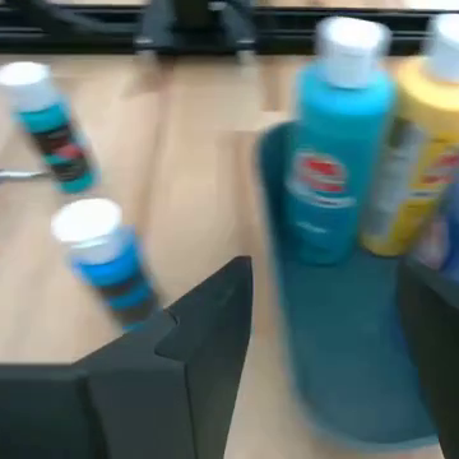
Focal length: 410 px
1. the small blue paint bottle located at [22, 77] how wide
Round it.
3 cm.
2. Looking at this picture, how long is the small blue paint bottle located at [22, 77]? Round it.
10 cm.
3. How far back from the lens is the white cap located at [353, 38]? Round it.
18 cm.
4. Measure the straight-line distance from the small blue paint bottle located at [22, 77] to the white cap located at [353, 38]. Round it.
22 cm.
